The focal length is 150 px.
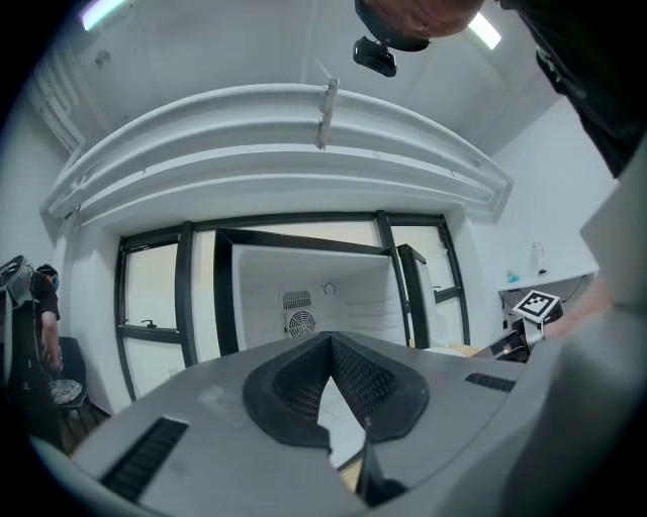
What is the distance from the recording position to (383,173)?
111.1 cm

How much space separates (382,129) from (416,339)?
108.8cm

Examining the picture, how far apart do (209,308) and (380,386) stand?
1276 mm

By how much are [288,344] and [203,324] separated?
1262 mm

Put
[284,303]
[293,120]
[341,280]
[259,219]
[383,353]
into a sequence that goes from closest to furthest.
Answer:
1. [383,353]
2. [284,303]
3. [341,280]
4. [293,120]
5. [259,219]

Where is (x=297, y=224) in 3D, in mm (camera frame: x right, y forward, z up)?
(-235, 1223, 279)

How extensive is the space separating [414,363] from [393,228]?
1481mm

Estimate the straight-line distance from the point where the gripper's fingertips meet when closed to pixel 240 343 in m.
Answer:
0.12

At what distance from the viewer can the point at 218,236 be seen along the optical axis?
163 mm

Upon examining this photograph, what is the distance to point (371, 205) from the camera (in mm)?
1236

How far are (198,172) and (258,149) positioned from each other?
461 mm

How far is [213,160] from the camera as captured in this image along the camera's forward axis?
753 millimetres

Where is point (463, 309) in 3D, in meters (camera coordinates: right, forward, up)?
(1.528, 1.321, -0.569)

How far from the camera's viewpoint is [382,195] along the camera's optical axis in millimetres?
1103

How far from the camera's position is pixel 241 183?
2.885 ft

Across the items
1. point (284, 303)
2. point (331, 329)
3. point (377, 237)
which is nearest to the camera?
point (284, 303)

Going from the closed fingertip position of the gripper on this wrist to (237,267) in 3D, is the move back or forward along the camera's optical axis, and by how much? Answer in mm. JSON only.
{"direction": "forward", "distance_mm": 62}

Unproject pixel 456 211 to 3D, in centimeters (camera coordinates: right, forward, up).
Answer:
(144.9, 136.4, 52.8)

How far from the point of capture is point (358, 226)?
1341 millimetres

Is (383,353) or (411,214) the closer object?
(383,353)

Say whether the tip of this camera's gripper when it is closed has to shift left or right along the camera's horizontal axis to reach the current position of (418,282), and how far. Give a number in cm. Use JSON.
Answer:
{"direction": "right", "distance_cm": 22.9}

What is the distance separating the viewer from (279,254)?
219mm

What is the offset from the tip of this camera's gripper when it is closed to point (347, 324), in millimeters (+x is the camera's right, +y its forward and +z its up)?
(63, 387, -173)

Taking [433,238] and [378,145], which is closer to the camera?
[378,145]

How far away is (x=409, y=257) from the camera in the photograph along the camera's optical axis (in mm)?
376

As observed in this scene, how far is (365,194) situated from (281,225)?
697 millimetres
